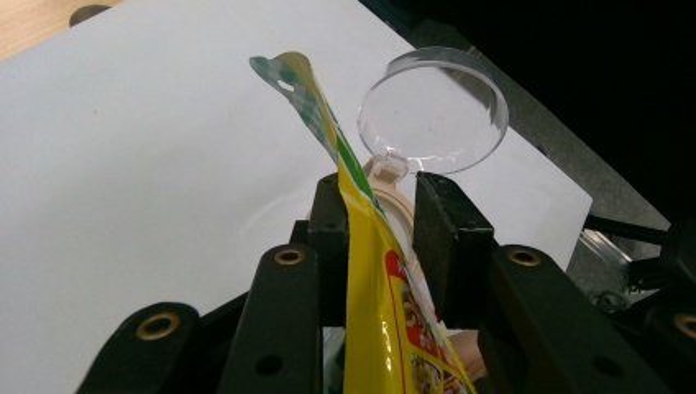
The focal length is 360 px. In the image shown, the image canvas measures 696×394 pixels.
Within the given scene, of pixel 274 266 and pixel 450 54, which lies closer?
pixel 274 266

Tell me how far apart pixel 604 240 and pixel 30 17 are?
1623 mm

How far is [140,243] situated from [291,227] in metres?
0.114

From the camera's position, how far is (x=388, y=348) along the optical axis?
68 millimetres

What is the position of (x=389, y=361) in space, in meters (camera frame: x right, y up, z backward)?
(0.008, -0.031, -0.066)

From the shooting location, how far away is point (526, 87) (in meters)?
1.221

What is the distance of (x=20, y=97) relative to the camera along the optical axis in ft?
0.896

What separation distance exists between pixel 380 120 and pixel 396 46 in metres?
0.253

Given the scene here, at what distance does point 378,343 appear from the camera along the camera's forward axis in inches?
2.68

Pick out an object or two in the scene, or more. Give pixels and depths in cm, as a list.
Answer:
- packet (373, 271): 7.7 cm

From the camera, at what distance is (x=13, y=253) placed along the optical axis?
238 millimetres

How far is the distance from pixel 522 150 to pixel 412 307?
1.311 feet

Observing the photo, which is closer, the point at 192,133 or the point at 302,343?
the point at 302,343

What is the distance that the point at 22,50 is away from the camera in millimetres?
306

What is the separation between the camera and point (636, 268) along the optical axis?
1282 mm

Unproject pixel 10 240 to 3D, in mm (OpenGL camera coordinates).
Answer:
(-229, -29, -240)

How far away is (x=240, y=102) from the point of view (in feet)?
1.083

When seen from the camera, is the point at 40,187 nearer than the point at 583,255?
Yes
